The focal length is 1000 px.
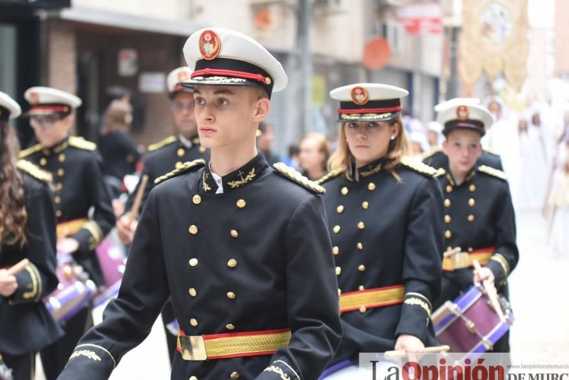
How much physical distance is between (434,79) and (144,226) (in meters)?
33.3

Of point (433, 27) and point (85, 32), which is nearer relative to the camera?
point (85, 32)

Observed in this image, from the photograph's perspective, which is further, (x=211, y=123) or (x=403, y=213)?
(x=403, y=213)

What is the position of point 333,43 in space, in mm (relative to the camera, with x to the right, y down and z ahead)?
(1341, -4006, 27245)

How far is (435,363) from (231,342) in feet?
5.82

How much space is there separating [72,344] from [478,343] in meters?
2.81

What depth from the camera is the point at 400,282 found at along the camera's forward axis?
4.78m

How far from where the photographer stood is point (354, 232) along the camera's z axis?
4.87 m

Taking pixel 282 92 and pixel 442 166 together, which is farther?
pixel 282 92

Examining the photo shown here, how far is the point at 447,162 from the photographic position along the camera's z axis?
661 cm

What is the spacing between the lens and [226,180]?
10.8 ft

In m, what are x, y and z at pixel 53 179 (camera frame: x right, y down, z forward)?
(-1.72, -0.08, 7.40)

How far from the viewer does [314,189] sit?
332cm

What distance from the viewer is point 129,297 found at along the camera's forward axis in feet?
10.9

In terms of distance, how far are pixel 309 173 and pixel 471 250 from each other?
3.60 metres

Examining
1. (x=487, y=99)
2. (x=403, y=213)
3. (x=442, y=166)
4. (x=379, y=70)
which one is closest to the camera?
(x=403, y=213)

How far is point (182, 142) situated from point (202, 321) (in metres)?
4.35

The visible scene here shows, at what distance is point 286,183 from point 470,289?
261 cm

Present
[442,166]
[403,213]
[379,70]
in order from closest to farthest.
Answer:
[403,213] → [442,166] → [379,70]

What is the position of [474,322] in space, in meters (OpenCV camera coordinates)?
(1.03, 0.72, 5.45)

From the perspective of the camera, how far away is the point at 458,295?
620 centimetres

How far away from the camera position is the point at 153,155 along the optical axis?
758 centimetres

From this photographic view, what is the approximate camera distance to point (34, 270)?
16.8ft
